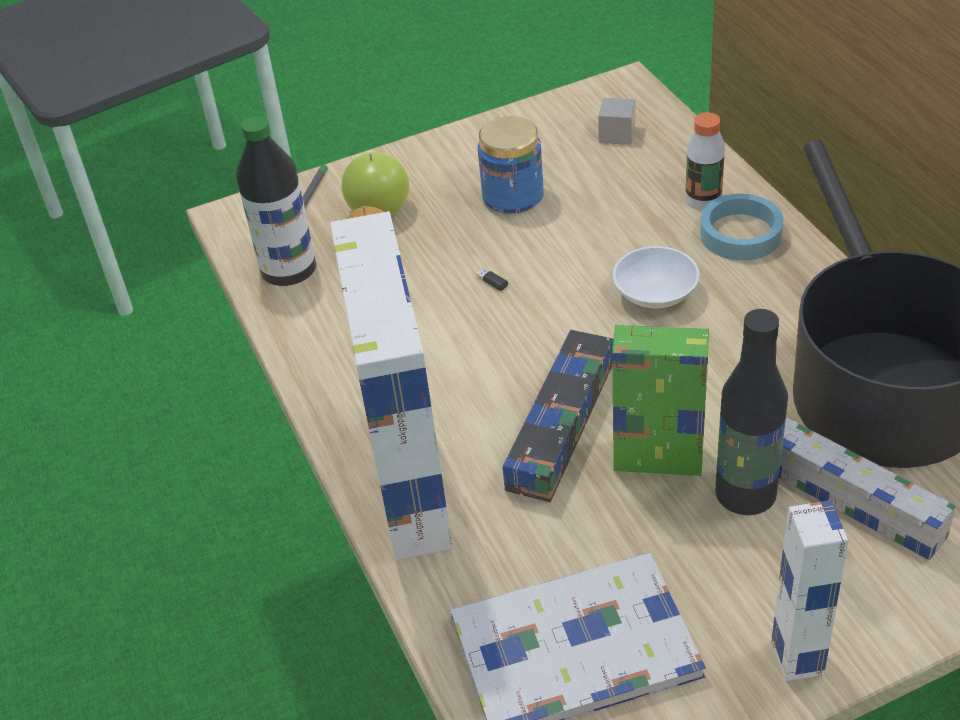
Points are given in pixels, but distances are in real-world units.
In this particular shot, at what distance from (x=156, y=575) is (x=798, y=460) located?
1.19 meters

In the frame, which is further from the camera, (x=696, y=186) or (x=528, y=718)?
(x=696, y=186)

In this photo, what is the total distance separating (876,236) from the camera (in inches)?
68.38

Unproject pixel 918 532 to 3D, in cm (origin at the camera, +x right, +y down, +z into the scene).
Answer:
(40.4, 15.9, 124.9)

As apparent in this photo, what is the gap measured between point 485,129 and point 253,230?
0.31 meters

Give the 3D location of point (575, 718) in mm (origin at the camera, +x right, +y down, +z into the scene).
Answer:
(83, 311, 1173)

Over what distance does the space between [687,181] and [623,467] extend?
17.42 inches

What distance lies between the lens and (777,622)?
1177 millimetres

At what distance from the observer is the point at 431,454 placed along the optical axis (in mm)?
1217

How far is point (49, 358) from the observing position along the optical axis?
8.260 feet

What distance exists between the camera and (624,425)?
1319mm

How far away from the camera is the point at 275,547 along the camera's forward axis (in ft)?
7.08

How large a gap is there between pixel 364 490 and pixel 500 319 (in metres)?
0.28

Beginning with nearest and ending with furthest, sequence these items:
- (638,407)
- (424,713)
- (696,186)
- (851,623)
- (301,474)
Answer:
(851,623)
(638,407)
(696,186)
(424,713)
(301,474)

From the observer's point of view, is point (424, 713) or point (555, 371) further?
point (424, 713)

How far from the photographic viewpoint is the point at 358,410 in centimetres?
145.9

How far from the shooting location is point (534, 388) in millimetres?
1462
